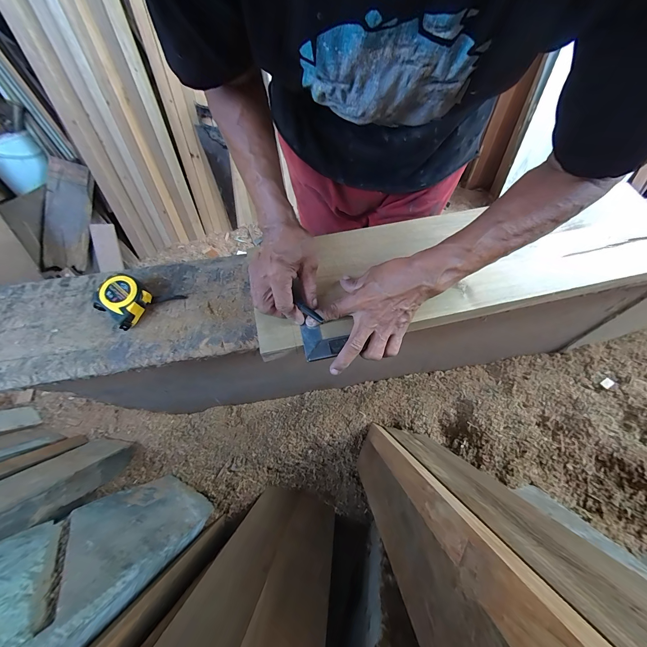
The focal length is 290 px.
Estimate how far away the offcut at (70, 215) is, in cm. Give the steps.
Edge pixels: (70, 161), (61, 274)
True span ≈ 42.5 cm
Span in pixels = √((70 - 61)² + (274 - 161)²) = 113 px
Distance = focal length × true span / span in pixels = 290 × 42.5 / 113 = 109.1 cm
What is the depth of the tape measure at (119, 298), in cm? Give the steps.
Edge pixels: (102, 283), (142, 316)
True span ≈ 8.1 cm
Span in pixels = √((142 - 102)² + (316 - 283)²) = 52 px
Distance = focal length × true span / span in pixels = 290 × 8.1 / 52 = 45.2 cm
